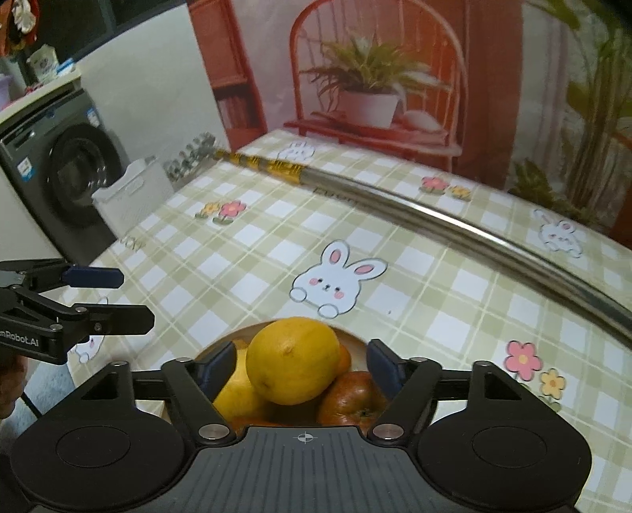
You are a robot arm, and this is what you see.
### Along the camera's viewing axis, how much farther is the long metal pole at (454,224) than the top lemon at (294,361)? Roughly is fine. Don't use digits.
One hundred fifty-one millimetres

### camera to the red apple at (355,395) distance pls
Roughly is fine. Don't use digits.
One hundred sixty-five millimetres

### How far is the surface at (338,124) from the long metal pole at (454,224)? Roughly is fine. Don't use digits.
Five hundred one millimetres

